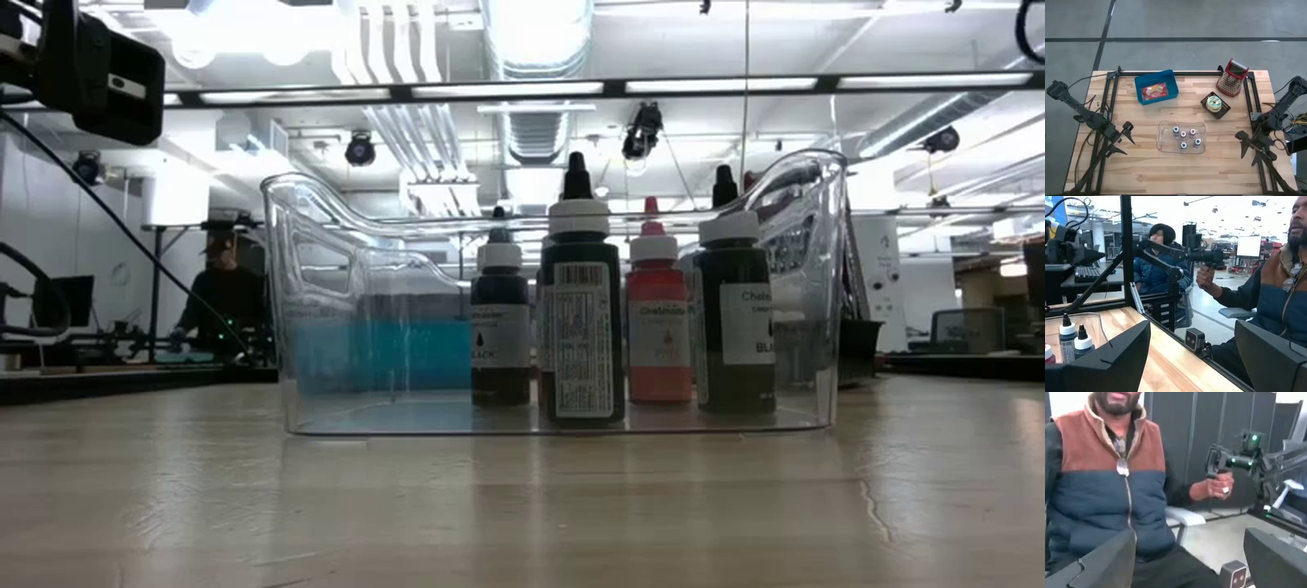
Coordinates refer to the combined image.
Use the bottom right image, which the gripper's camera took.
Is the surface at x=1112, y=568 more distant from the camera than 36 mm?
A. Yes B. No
A
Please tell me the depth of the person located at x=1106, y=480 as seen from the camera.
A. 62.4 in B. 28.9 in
B
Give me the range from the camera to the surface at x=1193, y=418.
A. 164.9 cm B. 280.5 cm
B
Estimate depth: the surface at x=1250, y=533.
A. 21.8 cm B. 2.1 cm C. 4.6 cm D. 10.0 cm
D
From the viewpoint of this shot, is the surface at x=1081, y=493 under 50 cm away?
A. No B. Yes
A
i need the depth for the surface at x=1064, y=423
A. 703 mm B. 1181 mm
A
